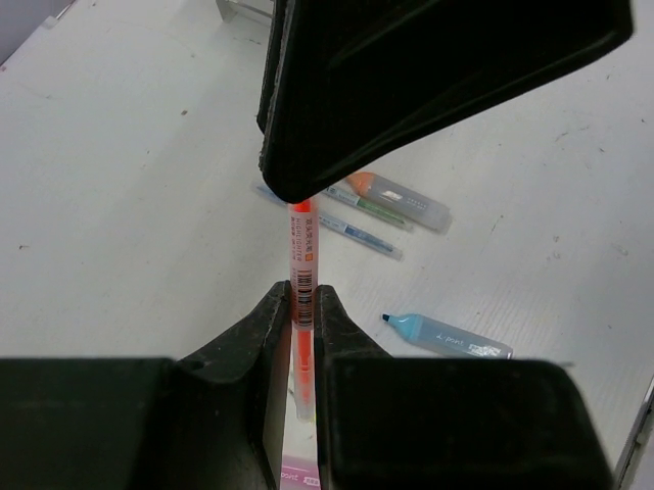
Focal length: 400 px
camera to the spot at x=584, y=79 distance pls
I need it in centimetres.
Approximately 38.9cm
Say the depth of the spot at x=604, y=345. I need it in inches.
Approximately 12.4in
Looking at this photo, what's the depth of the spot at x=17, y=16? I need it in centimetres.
Approximately 47.3cm
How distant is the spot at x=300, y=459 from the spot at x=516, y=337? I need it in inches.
Approximately 7.8in
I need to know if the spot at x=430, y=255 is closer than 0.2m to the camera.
No
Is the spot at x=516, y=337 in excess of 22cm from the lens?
Yes
